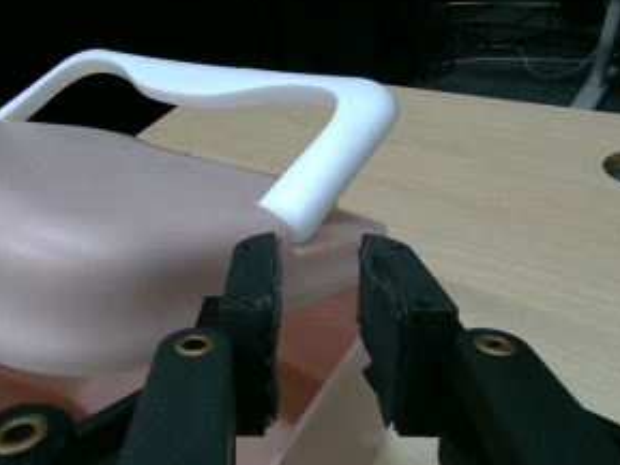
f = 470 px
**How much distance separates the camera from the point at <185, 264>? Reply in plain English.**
In this image, the depth of the point at <185, 264> is roughly 9.6 centimeters.

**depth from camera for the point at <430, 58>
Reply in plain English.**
Seen from the camera, the point at <430, 58> lies at a depth of 190.1 centimeters.

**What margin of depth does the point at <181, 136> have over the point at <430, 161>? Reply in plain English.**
The depth gap between the point at <430, 161> and the farther point at <181, 136> is 12.8 centimeters.

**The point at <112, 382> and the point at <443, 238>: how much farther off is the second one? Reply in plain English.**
The depth of the point at <443, 238> minus the depth of the point at <112, 382> comes out to 6.1 centimeters.

